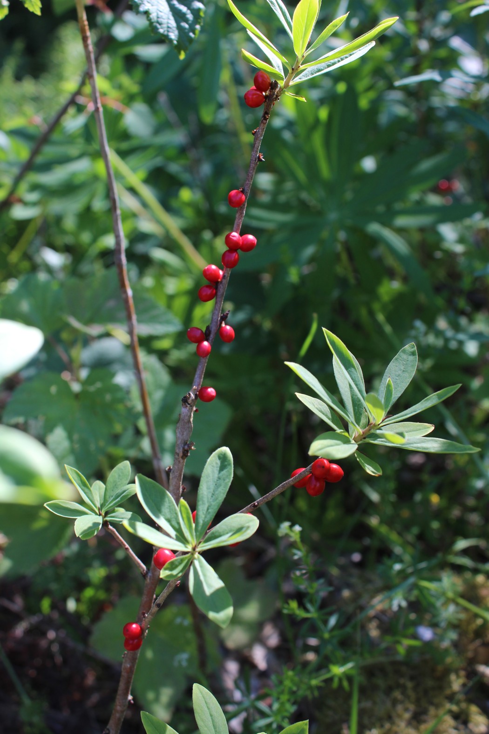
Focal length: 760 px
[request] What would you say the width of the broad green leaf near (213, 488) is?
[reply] Around 1.4 centimetres across.
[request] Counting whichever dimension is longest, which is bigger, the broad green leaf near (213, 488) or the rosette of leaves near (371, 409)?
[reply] The rosette of leaves comes out bigger.
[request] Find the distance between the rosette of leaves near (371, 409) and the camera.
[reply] Looks like 34.4 centimetres.
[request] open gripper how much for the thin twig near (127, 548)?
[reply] I'd say 0.3 centimetres.
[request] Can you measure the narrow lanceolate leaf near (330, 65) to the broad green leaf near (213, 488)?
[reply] Approximately 20.9 centimetres.
